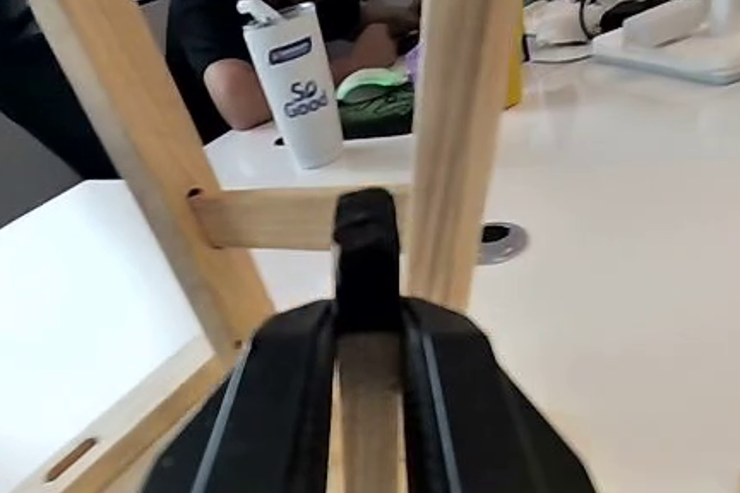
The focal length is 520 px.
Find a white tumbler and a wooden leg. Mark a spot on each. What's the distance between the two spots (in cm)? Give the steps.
White tumbler: at (285, 47), depth ≈ 57.5 cm
Wooden leg: at (369, 355), depth ≈ 10.0 cm
Offset across the image ≈ 29.9 cm
Depth offset = 57.5 - 10.0 = 47.5 cm
Distance = sqrt(offset across the image^2 + depth offset^2) = sqrt(29.9^2 + 47.5^2) = 56.1 cm
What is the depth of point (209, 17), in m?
0.930
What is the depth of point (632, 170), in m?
0.437
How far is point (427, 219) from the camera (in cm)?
16.1
